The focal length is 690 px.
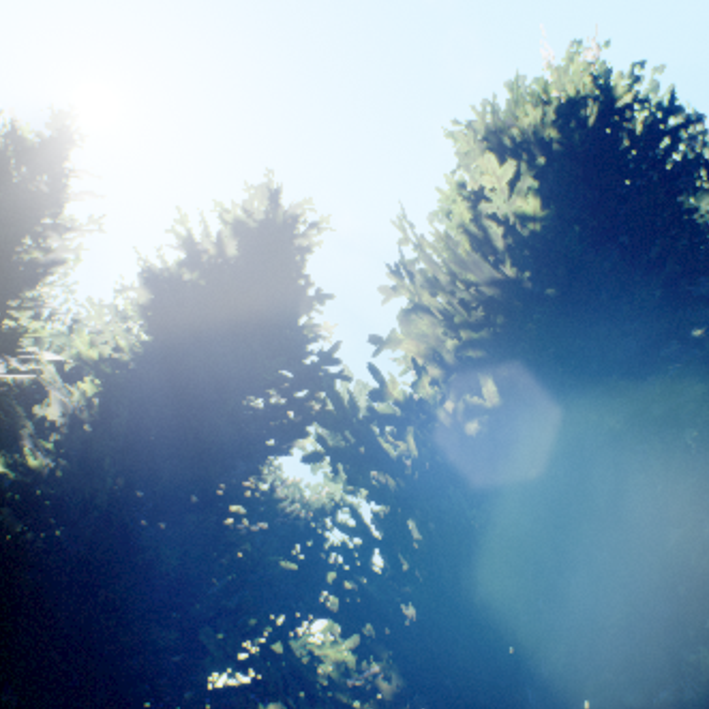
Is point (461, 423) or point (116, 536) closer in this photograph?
point (461, 423)

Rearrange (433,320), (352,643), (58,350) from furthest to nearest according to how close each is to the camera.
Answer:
(58,350) → (433,320) → (352,643)

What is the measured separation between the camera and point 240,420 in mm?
9542

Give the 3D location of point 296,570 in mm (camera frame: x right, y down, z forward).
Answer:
(-2693, 10613, 34143)

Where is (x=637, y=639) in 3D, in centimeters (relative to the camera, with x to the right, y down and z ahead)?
(288, 287, 670)

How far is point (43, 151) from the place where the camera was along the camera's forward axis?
13752 millimetres

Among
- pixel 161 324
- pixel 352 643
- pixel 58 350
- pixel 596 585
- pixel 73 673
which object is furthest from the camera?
pixel 58 350

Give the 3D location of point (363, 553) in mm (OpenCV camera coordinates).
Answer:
(123, 2119, 7345)

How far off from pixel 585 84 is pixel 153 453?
10.6 m

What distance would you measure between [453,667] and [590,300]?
4.67 metres

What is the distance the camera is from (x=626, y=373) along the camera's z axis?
29.9 feet

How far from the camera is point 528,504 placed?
20.2ft

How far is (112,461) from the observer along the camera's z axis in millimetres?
8515

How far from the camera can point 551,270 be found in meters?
8.85

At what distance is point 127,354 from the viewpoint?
32.1ft

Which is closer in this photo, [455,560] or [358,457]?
[455,560]

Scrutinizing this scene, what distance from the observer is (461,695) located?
6.51 meters

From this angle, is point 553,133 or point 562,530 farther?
point 553,133

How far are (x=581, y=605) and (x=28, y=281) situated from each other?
37.0 feet

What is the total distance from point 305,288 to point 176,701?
5.98 metres

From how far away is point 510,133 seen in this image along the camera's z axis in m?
10.9

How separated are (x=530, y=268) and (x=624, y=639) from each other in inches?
189

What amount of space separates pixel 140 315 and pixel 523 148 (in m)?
6.36
